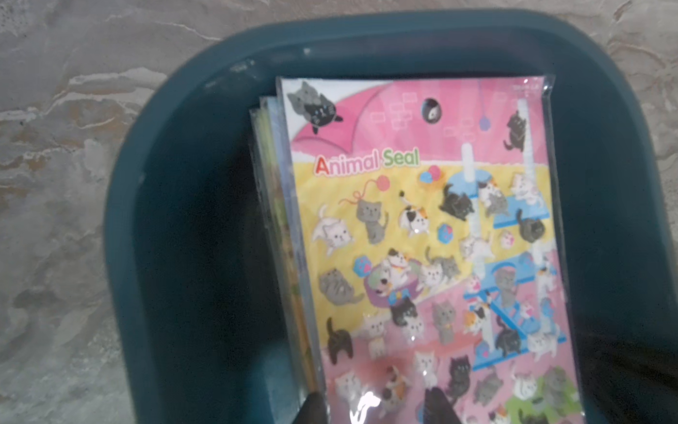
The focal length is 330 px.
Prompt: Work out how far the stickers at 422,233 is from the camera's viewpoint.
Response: Around 0.109 metres.

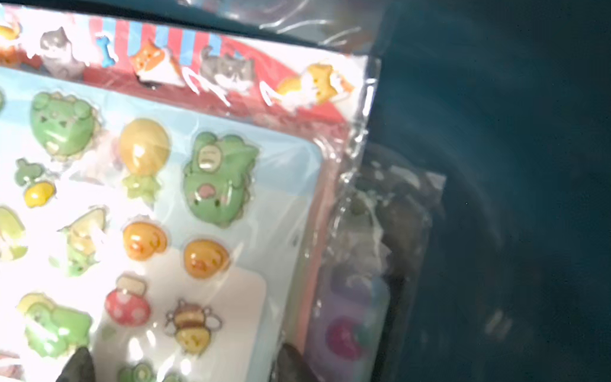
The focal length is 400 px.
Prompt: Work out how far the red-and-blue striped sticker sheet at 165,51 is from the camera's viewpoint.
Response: Around 0.078 metres.

